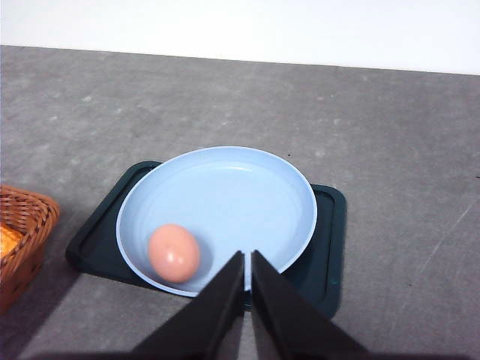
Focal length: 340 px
### Taking the basket seen at (31, 213) as the fixed target, in which direction, right or left, must the egg travel within the frame?
left

### Does the egg exceed the width that fits between gripper fingers opened to 90 mm? Write 1 for yes and 0 for no.
0

### In the camera's frame, what displacement brings the basket seen at (31, 213) to where the plate seen at (242, 199) is? Give left/right, up/down and forward/back. In millimeters, please.
right 199, then up 10, then forward 57

